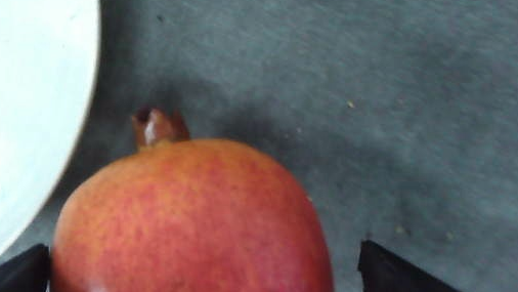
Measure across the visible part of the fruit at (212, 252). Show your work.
True span ~ 6.7 cm
Endpoints: (52, 252), (327, 252)
Span in pixels = 327 - 52 = 275 px
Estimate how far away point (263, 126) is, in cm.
16.3
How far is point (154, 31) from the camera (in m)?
0.167
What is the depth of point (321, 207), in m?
0.161
